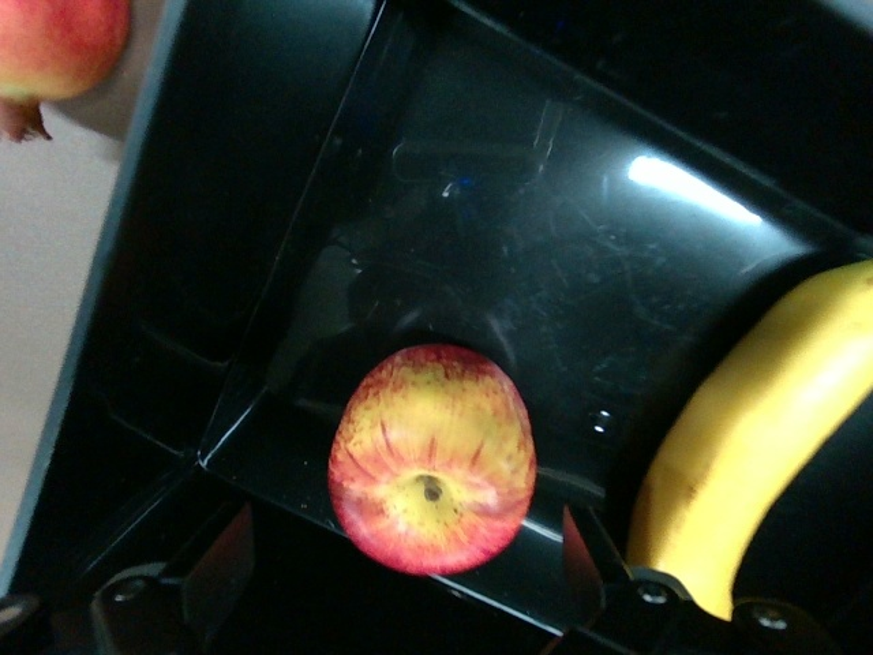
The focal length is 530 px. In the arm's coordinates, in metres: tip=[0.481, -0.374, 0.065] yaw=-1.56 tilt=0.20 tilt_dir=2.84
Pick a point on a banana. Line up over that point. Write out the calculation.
Banana: at (757, 470)
Spot straight below the gripper: (408, 529)
Error right in the image ≈ 0.120 m
Error up in the image ≈ 0.007 m
Image right, in the arm's axes = (cos(yaw), sin(yaw)) = (cos(-1.56), sin(-1.56)) = (0.011, -1.000)
Image up, in the arm's axes = (-sin(yaw), cos(yaw)) = (1.000, 0.011)
Move = error right · image right + error up · image up = 0.120 · (0.011, -1.000) + 0.007 · (1.000, 0.011) = (0.008, -0.120) m
Goal = tip + move = (0.481, -0.374) + (0.008, -0.120) = (0.489, -0.494) m
Length of the move = √(0.008² + (-0.120)²) = 0.120 m
Lined up already (within 0.02 m)? 0.120 ≥ 0.02, so no
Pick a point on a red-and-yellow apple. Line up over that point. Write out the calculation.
Red-and-yellow apple: at (433, 456)
Spot straight below the gripper: (408, 529)
Error right in the image ≈ 0.009 m
Error up in the image ≈ 0.027 m
Image right, in the arm's axes = (cos(yaw), sin(yaw)) = (cos(-1.56), sin(-1.56)) = (0.011, -1.000)
Image up, in the arm's axes = (-sin(yaw), cos(yaw)) = (1.000, 0.011)
Move = error right · image right + error up · image up = 0.009 · (0.011, -1.000) + 0.027 · (1.000, 0.011) = (0.027, -0.009) m
Goal = tip + move = (0.481, -0.374) + (0.027, -0.009) = (0.508, -0.383) m
Length of the move = √(0.027² + (-0.009)²) = 0.028 m
Lined up already (within 0.02 m)? 0.028 ≥ 0.02, so no
